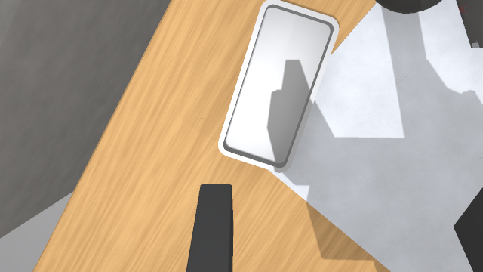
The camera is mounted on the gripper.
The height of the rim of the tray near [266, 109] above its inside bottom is 0.018 m.
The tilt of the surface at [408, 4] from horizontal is 67 deg.
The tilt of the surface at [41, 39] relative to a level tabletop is 90 deg.
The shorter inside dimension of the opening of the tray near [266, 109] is 0.063 m.
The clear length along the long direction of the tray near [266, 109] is 0.140 m.
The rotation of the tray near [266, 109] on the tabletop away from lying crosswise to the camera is 72 deg.
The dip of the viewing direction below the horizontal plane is 79 deg.
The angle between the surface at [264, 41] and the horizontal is 0 deg.
